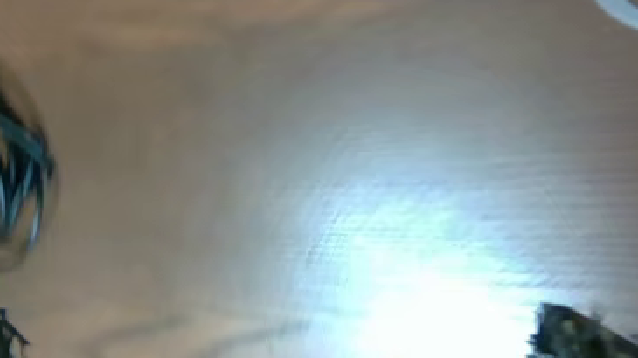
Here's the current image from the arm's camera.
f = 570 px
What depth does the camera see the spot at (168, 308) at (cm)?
About 37.9 centimeters from the camera.
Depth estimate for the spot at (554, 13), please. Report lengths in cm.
25.5 centimeters or so.
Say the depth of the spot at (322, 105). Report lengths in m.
0.301 meters or so.
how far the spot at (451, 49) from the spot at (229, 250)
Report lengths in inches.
Approximately 6.9 inches.
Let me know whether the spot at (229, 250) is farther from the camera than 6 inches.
Yes
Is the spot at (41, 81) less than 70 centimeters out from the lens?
Yes
